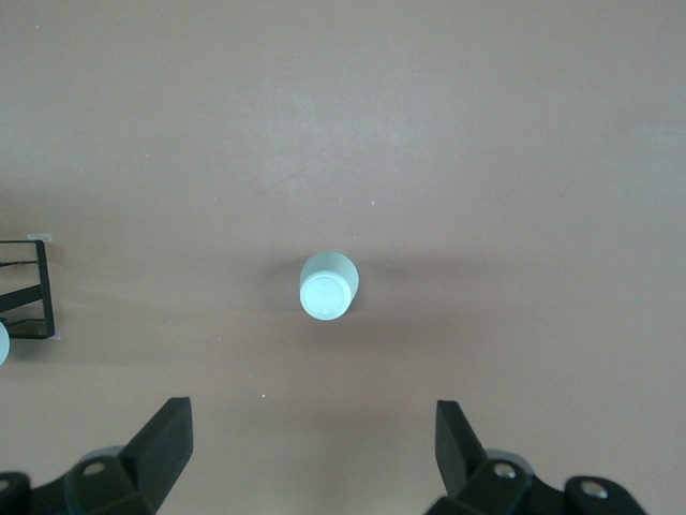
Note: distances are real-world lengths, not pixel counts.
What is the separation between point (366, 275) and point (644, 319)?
14.47 inches

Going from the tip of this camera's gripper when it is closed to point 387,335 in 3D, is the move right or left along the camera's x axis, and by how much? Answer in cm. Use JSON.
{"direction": "right", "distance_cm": 6.6}

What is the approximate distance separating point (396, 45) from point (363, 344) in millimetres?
371

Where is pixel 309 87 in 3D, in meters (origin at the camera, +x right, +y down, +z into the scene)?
(-0.044, -0.206, 0.495)

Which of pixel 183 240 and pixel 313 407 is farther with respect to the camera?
pixel 313 407

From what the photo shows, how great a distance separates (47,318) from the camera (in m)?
0.545

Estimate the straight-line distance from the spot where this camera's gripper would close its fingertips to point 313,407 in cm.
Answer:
42.6

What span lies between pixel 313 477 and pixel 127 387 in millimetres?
287

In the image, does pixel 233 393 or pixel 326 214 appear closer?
pixel 326 214

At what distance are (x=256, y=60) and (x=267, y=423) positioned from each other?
18.45 inches

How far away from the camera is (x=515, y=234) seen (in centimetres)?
52.0

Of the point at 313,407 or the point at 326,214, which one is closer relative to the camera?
the point at 326,214

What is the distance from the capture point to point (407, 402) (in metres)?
0.560

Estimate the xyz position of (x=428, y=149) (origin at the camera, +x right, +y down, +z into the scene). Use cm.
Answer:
(10.0, -13.3, 50.5)

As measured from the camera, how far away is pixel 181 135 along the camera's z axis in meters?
0.508

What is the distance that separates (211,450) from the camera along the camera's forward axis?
57.8 cm

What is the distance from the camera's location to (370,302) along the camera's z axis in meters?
0.538

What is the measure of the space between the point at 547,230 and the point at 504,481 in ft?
1.567

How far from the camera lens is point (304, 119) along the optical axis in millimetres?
502

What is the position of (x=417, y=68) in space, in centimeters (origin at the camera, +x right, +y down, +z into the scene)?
(8.5, -22.6, 48.9)

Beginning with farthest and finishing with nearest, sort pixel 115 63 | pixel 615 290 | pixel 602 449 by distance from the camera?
1. pixel 602 449
2. pixel 615 290
3. pixel 115 63

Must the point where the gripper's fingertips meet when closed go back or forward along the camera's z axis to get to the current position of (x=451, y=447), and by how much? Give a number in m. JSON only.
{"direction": "back", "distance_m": 0.038}

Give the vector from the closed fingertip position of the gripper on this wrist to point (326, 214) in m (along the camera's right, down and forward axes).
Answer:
(-0.013, -0.116, 0.356)

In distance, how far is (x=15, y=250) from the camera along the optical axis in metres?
0.532

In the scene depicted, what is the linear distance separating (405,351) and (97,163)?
0.460m

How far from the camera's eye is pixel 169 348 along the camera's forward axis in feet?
1.817

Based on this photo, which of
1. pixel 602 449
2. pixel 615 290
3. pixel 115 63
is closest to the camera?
pixel 115 63
